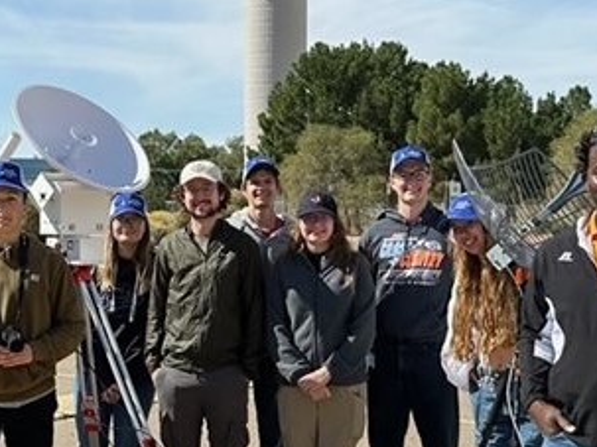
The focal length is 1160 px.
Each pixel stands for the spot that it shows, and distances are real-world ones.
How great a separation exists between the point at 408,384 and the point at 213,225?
1302mm

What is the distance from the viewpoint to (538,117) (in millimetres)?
57353

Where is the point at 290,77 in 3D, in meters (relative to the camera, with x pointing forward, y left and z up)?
(62.35, 0.47, 7.76)

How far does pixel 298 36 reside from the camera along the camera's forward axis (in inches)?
2812

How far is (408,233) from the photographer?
6.17 meters

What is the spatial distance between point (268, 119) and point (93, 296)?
188ft

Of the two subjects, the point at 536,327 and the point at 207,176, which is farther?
the point at 207,176

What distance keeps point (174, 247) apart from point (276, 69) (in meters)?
66.8

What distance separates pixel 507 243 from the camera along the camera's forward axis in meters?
4.97

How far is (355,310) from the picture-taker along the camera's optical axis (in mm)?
5901

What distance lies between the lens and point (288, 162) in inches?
2194

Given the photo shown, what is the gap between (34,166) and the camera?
557 cm

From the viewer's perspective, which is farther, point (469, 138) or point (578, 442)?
point (469, 138)

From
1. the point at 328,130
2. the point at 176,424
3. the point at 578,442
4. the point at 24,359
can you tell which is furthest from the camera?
the point at 328,130

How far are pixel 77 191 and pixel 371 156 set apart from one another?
48952 millimetres

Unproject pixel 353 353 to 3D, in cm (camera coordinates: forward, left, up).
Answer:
(591, -28, -66)

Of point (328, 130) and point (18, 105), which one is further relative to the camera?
point (328, 130)

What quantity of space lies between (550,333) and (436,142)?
170 feet

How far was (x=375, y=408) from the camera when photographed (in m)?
6.12

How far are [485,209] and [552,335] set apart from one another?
4.24 ft

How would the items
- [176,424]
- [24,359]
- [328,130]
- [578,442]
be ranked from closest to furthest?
[578,442], [24,359], [176,424], [328,130]

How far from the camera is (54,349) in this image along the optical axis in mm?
4875

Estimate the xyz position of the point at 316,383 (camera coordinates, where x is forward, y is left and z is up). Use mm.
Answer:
(5827, -86, -800)
